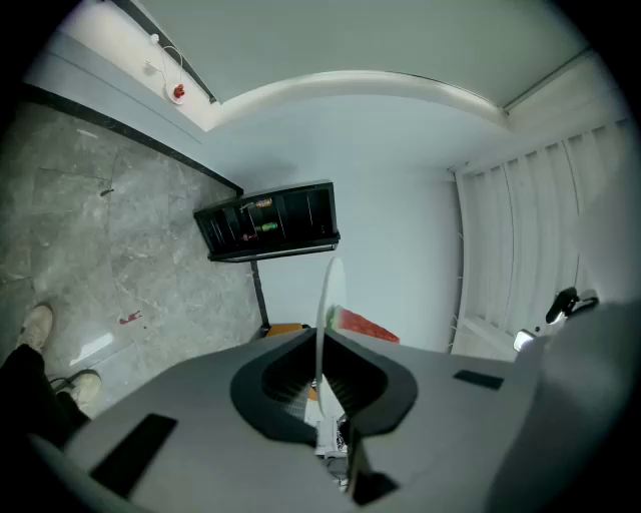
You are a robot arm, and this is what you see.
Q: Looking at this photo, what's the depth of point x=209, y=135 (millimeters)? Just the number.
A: 643
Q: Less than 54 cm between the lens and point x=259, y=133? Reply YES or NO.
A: NO
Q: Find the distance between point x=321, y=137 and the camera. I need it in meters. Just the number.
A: 0.908
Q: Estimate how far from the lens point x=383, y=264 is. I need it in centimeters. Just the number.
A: 165.7
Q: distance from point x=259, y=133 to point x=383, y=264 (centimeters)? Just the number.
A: 166.0
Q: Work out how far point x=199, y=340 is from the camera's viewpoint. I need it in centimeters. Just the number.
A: 83.7
